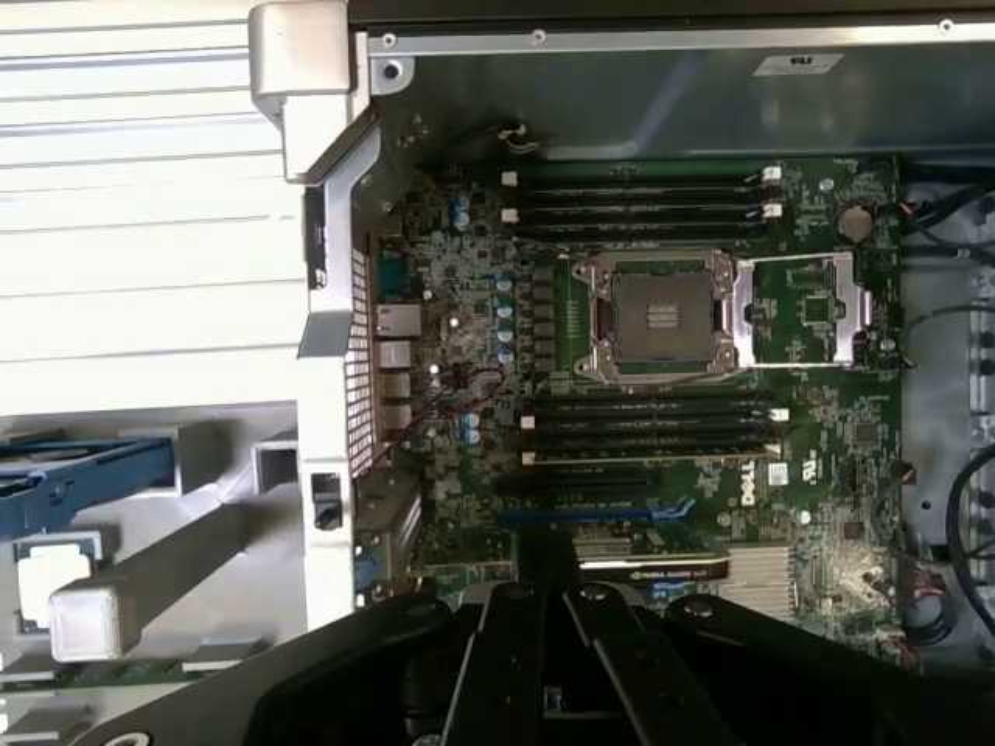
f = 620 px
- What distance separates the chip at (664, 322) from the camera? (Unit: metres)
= 0.35
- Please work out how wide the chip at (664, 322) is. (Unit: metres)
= 0.06
